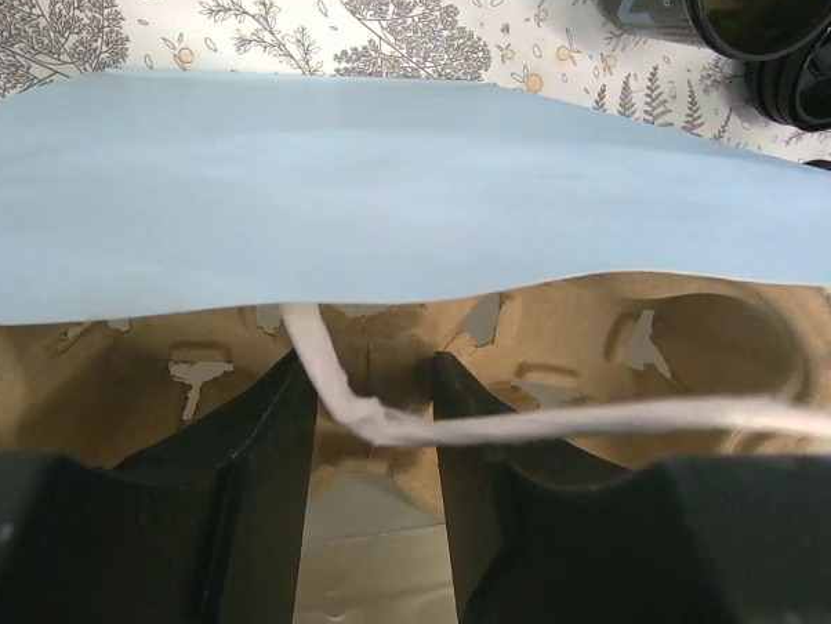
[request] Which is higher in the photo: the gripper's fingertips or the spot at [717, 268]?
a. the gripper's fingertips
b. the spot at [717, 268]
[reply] b
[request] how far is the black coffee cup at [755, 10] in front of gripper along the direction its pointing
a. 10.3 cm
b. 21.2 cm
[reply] b
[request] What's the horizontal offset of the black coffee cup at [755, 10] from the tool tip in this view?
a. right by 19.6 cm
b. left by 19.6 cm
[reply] a
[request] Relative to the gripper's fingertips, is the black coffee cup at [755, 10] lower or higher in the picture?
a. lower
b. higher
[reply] b
